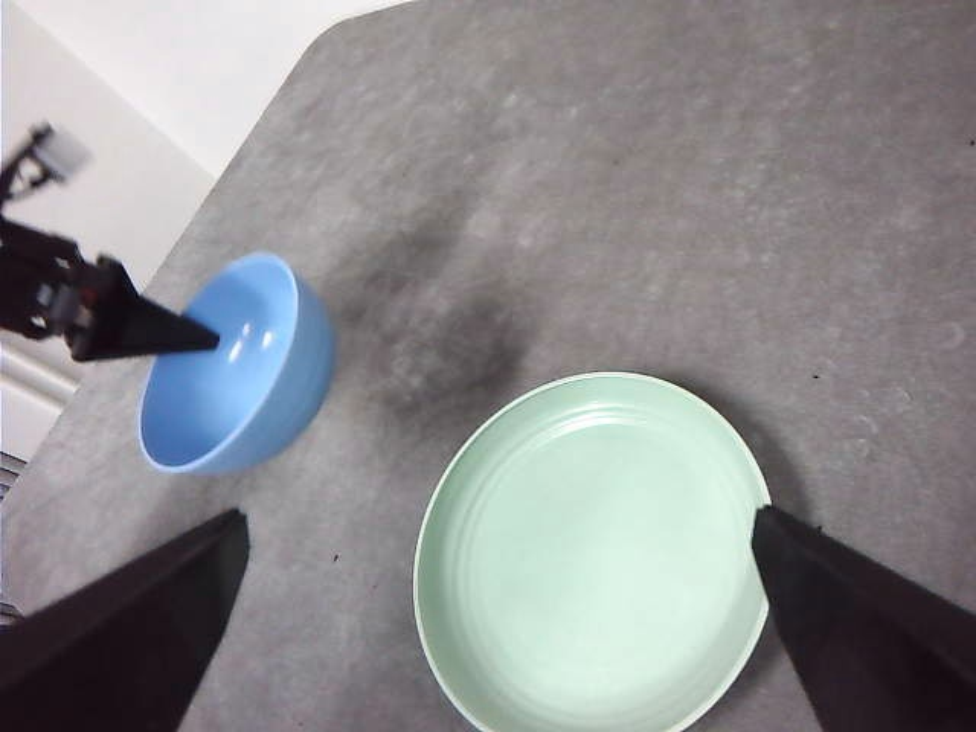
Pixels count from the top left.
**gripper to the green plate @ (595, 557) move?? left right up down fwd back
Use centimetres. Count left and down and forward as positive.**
(-5.0, 15.6, 19.9)

